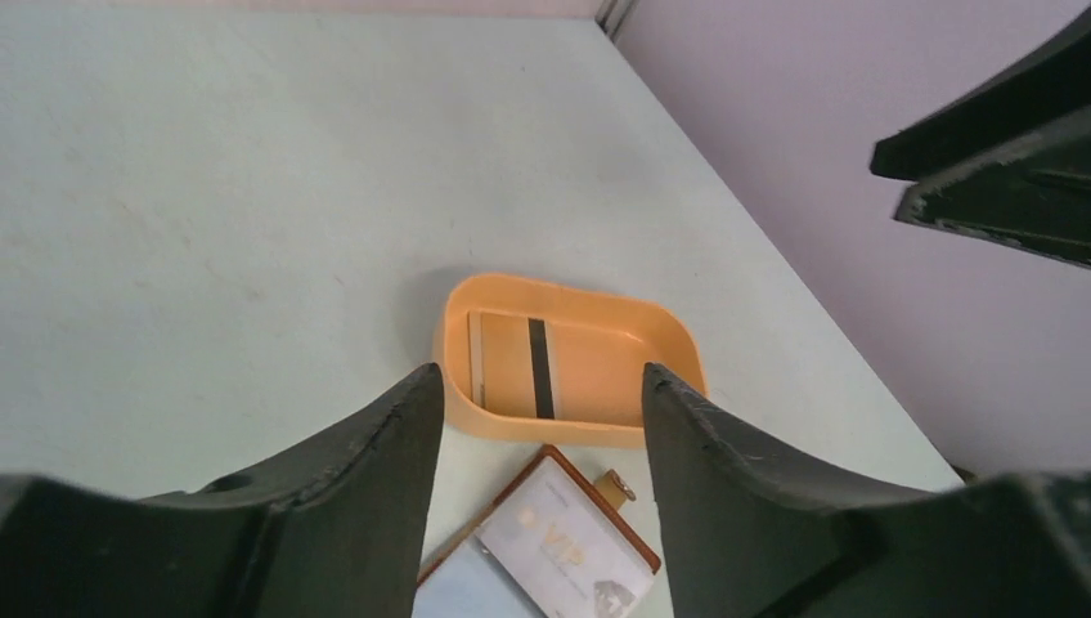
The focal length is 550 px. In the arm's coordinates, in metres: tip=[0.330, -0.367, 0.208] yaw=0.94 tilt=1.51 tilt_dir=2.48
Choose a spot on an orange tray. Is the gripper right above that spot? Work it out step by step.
Orange tray: pixel (543, 348)
Spot straight below the gripper: (392, 542)
Error right in the image: about 0.085 m
Error up in the image: about 0.138 m
Image right, in the arm's axes = (cos(yaw), sin(yaw)) = (cos(0.94), sin(0.94)) = (0.590, 0.808)
Image up, in the arm's axes = (-sin(yaw), cos(yaw)) = (-0.808, 0.590)
Move = error right * image right + error up * image up = 0.085 * (0.590, 0.808) + 0.138 * (-0.808, 0.590) = (-0.061, 0.150) m
Target = tip + move = (0.330, -0.367) + (-0.061, 0.150) = (0.269, -0.217) m
Distance to move = sqrt((-0.061)^2 + 0.150^2) = 0.162 m
Lined up (within 0.02 m)? 0.162 >= 0.02, so no
